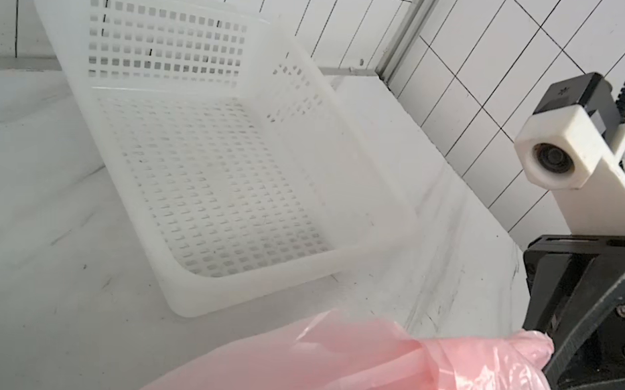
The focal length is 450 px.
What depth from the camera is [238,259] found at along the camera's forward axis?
0.479 metres

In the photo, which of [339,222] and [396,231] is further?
[339,222]

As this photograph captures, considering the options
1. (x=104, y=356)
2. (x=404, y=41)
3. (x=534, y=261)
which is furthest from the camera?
(x=404, y=41)

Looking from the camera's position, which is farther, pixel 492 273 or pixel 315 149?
pixel 492 273

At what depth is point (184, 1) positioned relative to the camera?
54.9cm

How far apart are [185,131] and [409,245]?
0.308 m

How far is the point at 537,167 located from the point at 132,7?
0.455m

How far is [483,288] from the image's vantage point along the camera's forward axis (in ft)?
2.041

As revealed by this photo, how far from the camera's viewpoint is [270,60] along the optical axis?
2.039 feet

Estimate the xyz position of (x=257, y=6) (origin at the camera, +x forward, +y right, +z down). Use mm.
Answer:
(673, -65, -242)

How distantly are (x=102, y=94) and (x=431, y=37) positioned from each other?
1.876 ft

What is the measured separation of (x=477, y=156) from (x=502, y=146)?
2.19 inches

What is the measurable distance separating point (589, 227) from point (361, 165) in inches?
12.57

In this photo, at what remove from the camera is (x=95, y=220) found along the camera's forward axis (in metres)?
0.456

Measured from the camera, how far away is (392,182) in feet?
1.635

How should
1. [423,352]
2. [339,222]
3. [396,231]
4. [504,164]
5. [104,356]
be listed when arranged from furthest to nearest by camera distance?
1. [504,164]
2. [339,222]
3. [396,231]
4. [104,356]
5. [423,352]

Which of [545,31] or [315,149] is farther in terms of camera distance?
[545,31]

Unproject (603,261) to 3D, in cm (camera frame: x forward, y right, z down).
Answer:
(19.1, 14.0, 3.0)

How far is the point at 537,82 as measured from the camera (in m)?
0.715

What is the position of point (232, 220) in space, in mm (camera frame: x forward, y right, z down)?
(508, -77, 27)

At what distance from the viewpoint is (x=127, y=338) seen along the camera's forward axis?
0.396 m

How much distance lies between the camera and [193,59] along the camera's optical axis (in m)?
0.591

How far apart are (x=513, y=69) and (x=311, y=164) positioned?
42.4 cm
